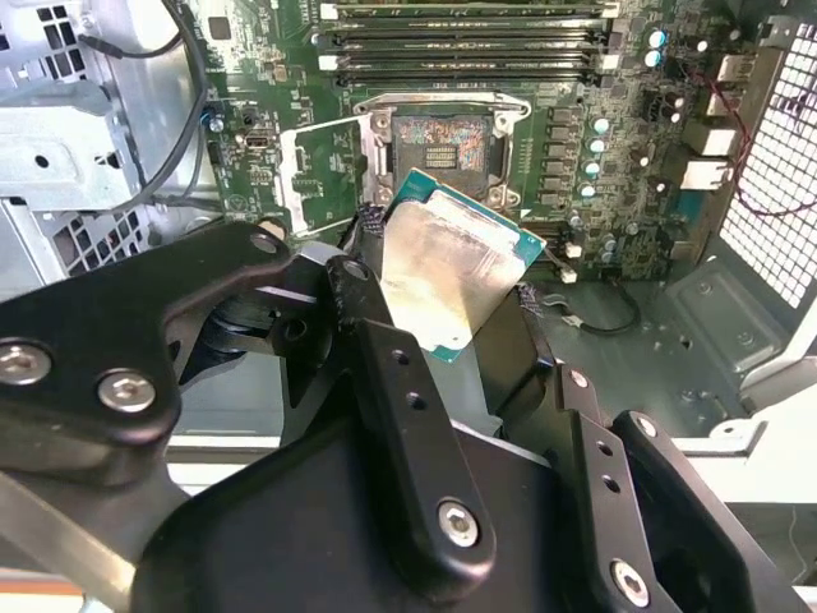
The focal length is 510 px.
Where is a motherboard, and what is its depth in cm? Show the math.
Location: (563, 114)
Edges: (208, 140), (735, 140)
Size in the image = 735 − 208 = 527 px
Actual size ≈ 30.1 cm
Distance from the camera = focal length × actual size ÷ size in the image = 510 × 30.1 ÷ 527 = 29.1 cm
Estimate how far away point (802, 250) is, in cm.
23.2
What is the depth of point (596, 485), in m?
0.08
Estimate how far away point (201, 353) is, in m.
0.10
